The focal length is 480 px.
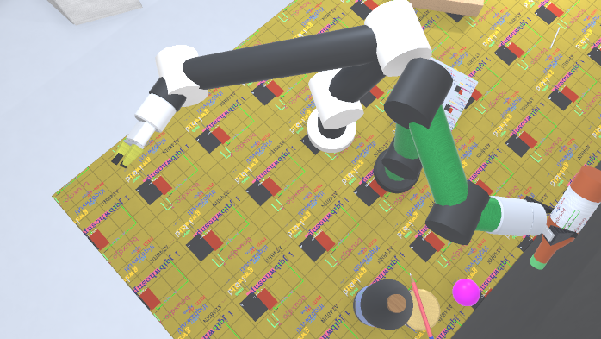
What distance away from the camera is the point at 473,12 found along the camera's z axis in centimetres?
128.7

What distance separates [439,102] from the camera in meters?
0.771

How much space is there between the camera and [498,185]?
1.167 metres

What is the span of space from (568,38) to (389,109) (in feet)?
2.668

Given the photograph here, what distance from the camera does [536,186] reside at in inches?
45.87

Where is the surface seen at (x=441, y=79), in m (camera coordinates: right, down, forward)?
(0.230, -0.146, 0.766)

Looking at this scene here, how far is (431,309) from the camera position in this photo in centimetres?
102.1

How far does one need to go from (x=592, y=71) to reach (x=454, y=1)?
0.424 metres

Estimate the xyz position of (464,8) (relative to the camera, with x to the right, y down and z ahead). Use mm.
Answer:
(450, -441, 1276)

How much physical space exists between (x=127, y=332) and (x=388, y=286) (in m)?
1.331

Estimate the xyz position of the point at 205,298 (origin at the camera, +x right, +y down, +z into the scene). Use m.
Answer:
(-0.212, 0.290, 1.102)

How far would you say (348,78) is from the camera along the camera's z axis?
0.932 m

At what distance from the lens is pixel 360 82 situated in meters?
0.920

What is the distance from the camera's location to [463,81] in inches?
48.03

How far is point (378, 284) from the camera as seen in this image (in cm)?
87.1
